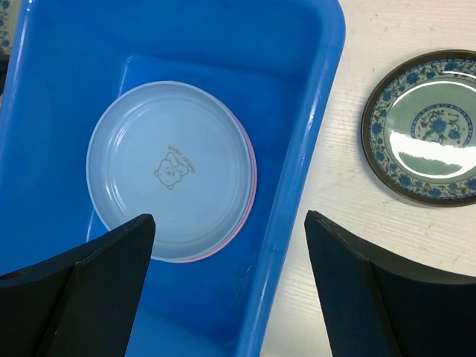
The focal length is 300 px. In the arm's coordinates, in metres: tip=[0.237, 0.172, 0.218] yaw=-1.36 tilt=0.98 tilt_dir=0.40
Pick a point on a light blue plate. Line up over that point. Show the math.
Light blue plate: pixel (171, 167)
Where the gripper would land: (283, 209)
Offset right in the image ≈ -0.123 m
Offset up in the image ≈ 0.051 m
Image right, in the arm's axes = (cos(yaw), sin(yaw)) = (cos(-1.36), sin(-1.36)) = (0.209, -0.978)
Image up, in the arm's axes = (-sin(yaw), cos(yaw)) = (0.978, 0.209)
Move = offset right × image right + offset up × image up = -0.123 × (0.209, -0.978) + 0.051 × (0.978, 0.209) = (0.024, 0.131) m
New position = tip + move = (0.237, 0.172) + (0.024, 0.131) = (0.261, 0.303) m
Length of the move = √(0.024² + 0.131²) = 0.133 m
Already lined up (within 0.02 m)? 0.133 ≥ 0.02, so no
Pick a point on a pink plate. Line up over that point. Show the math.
Pink plate: pixel (254, 172)
Where the gripper would land: (283, 209)
Offset right in the image ≈ -0.023 m
Offset up in the image ≈ 0.040 m
Image right, in the arm's axes = (cos(yaw), sin(yaw)) = (cos(-1.36), sin(-1.36)) = (0.209, -0.978)
Image up, in the arm's axes = (-sin(yaw), cos(yaw)) = (0.978, 0.209)
Move = offset right × image right + offset up × image up = -0.023 × (0.209, -0.978) + 0.040 × (0.978, 0.209) = (0.034, 0.031) m
New position = tip + move = (0.237, 0.172) + (0.034, 0.031) = (0.271, 0.203) m
Length of the move = √(0.034² + 0.031²) = 0.046 m
Already lined up (within 0.02 m)? 0.046 ≥ 0.02, so no
